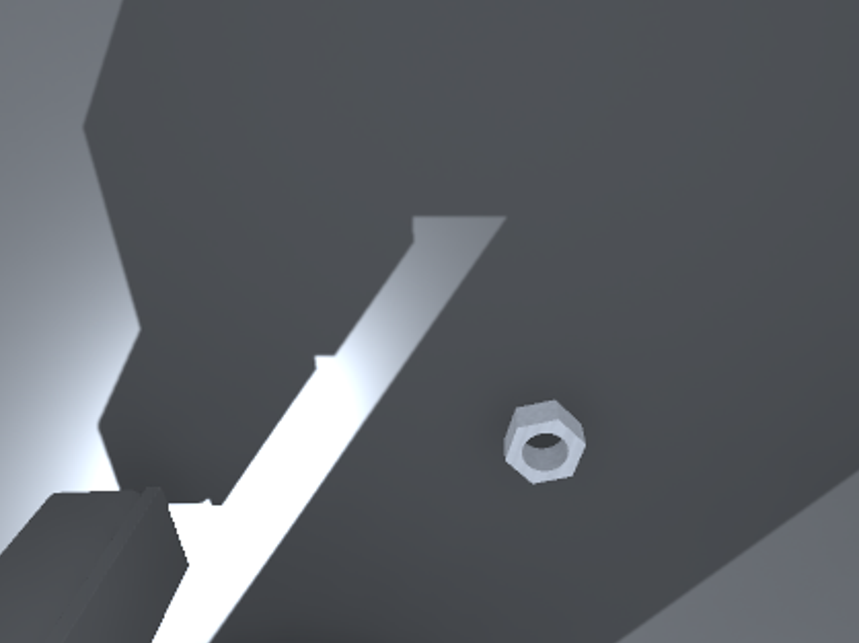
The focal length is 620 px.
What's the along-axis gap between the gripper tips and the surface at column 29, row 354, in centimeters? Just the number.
0.8
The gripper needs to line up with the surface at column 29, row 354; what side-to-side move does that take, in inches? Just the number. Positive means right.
-2.8
